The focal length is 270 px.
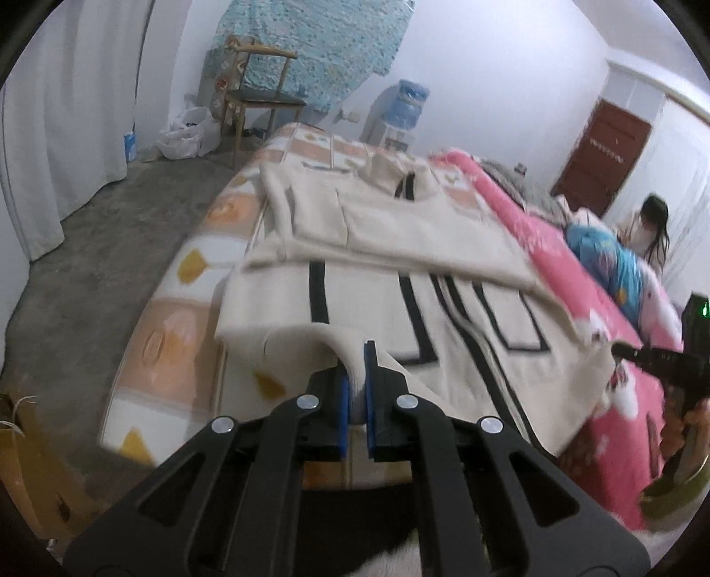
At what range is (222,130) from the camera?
4.748 feet

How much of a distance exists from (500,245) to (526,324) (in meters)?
0.185

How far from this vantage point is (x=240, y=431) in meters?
0.066

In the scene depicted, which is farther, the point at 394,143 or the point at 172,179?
the point at 394,143

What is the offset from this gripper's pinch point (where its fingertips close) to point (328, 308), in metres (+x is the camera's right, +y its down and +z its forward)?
(-0.025, -0.012, 0.121)

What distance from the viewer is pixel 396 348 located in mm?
246

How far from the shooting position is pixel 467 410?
0.707 feet

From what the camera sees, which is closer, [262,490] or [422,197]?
[262,490]

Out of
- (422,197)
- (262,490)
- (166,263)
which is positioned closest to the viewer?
(262,490)

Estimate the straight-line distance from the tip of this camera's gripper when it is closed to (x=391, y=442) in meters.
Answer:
0.067

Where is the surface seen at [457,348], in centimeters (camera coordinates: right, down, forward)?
(10.4, 6.7, 26.2)

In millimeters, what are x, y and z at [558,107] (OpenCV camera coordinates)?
(2087, -1808, 1780)

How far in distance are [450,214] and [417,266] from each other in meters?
0.200

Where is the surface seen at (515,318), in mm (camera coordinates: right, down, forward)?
(233, 52, 351)

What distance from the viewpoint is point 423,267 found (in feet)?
1.136

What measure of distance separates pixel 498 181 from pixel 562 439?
2.811 ft

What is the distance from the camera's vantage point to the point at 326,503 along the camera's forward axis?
142mm

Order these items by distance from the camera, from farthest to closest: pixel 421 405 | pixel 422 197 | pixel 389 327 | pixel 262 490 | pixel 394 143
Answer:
pixel 394 143 > pixel 422 197 > pixel 389 327 > pixel 421 405 > pixel 262 490

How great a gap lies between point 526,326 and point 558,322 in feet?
0.310

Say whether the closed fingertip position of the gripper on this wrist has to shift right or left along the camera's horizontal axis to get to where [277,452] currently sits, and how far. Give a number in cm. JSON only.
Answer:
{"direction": "left", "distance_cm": 1.9}

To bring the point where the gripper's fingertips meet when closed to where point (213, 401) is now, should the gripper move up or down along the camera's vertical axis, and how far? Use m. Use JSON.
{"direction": "down", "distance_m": 0.051}

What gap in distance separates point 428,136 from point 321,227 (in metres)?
2.133

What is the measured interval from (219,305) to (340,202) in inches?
8.53

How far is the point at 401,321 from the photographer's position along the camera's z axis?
273mm

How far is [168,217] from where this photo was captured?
3.020 feet

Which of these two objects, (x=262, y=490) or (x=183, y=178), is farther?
(x=183, y=178)

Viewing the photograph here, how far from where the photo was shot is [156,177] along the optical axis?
1061mm
